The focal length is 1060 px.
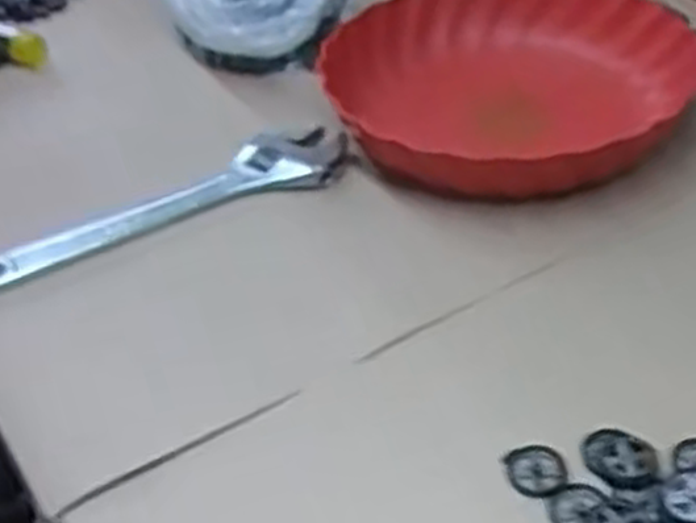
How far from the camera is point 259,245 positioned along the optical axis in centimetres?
65.5

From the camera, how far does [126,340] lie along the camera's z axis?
64.2 centimetres

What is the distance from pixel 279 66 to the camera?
0.777 m

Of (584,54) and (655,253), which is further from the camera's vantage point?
(584,54)

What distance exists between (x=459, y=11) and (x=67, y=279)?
0.350m

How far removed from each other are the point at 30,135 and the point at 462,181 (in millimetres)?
314

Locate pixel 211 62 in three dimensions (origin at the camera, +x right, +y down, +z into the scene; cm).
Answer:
(-10.2, -14.9, 79.6)

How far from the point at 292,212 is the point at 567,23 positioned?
26.9 centimetres

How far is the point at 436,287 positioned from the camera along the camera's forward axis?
26.05 inches

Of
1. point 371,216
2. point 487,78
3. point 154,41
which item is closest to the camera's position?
point 371,216

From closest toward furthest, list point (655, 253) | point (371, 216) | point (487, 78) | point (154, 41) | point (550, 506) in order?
point (550, 506)
point (655, 253)
point (371, 216)
point (487, 78)
point (154, 41)

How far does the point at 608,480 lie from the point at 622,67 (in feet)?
1.222

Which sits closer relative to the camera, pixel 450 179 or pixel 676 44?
pixel 450 179

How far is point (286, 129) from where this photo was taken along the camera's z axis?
713mm

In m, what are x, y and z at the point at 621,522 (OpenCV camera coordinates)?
(0.116, 0.110, 0.443)

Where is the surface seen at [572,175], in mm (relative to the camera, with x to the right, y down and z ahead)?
(134, -51, 626)

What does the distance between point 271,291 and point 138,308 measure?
0.268 ft

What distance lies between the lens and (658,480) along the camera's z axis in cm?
46.3

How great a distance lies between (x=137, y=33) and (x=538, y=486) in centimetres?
54.7

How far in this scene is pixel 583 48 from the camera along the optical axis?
2.520 ft

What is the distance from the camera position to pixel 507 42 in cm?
78.2

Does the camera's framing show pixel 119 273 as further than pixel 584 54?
No

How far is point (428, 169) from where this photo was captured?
0.638 meters
